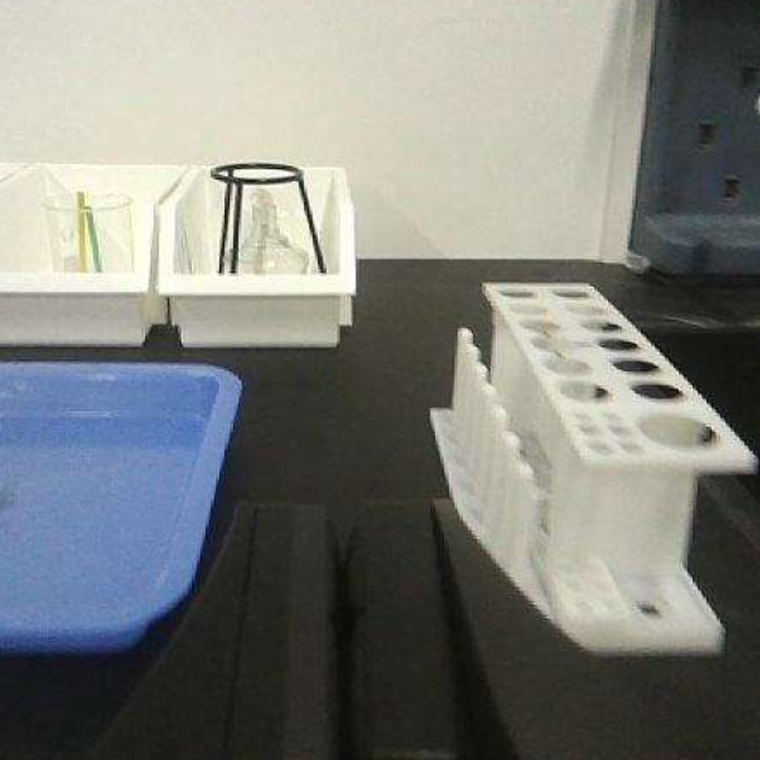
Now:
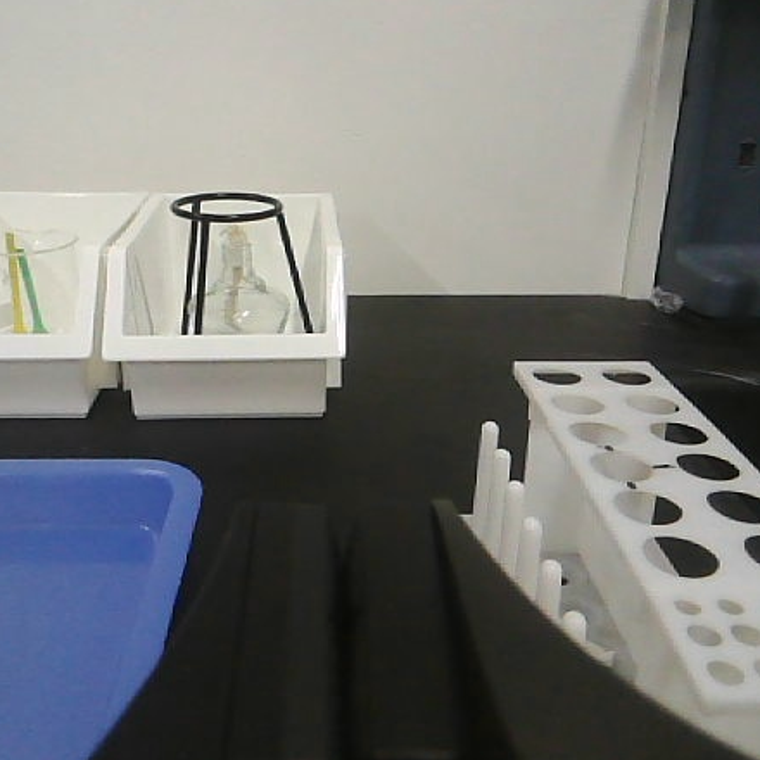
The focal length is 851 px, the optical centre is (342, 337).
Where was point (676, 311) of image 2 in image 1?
[644, 271]
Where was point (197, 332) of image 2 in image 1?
[233, 275]
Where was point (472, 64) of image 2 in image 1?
[467, 56]
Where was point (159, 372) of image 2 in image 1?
[203, 306]
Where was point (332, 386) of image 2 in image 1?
[344, 324]
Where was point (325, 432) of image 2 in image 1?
[338, 357]
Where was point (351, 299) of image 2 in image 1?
[361, 261]
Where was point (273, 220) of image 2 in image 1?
[295, 184]
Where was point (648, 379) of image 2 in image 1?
[587, 295]
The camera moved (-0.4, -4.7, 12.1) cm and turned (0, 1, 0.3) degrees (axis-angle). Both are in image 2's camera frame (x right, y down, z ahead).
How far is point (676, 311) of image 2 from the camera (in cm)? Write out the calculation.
In image 1: (644, 271)
Lens distortion: small
Corrected for the turn = (644, 271) rotated by (0, -1, -0.3) degrees = (627, 270)
Disparity in x = 627 − 676 = -49 px
Pixels from centre = 627 − 342 = 285 px
Depth = (focal length × move right − pixels from centre × move ahead) / disparity = (851 × (-0.4) − 285 × 12.1) / (-49) = (-340.4 − 3448.5) / (-49) = -3788.9 / (-49) = 77.3 cm
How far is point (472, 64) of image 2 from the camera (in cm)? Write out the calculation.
In image 1: (467, 56)
Lens distortion: small
Corrected for the turn = (467, 56) rotated by (0, -1, -0.3) degrees = (450, 56)
Disparity in x = 450 − 472 = -22 px
Pixels from centre = 450 − 342 = 108 px
Depth = (focal length × move right − pixels from centre × move ahead) / disparity = (851 × (-0.4) − 108 × 12.1) / (-22) = (-340.4 − 1306.8) / (-22) = -1647.2 / (-22) = 74.9 cm
